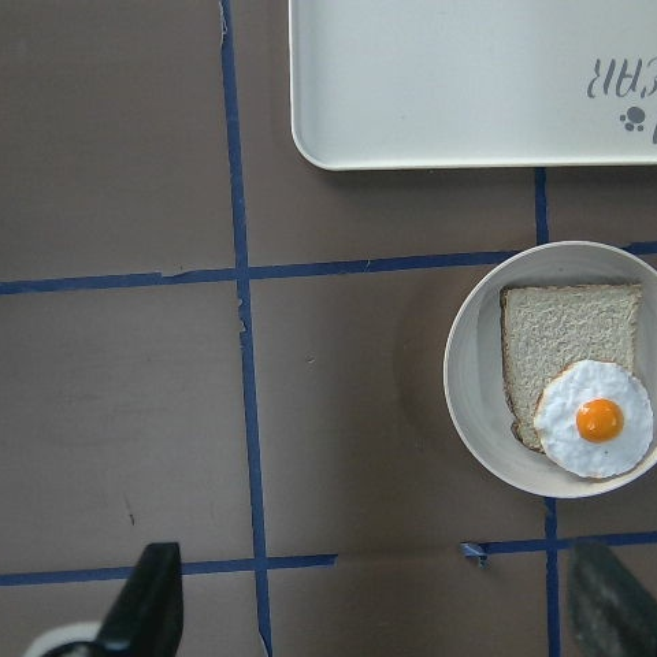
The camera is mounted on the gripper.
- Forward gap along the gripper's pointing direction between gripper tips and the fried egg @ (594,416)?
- 12.7 in
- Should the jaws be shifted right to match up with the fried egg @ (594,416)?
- yes
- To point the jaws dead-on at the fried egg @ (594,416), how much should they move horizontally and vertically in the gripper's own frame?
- 7.7 in to the right, then 1.7 in down
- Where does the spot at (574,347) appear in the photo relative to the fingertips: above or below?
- above
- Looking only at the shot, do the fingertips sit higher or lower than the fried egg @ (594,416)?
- lower
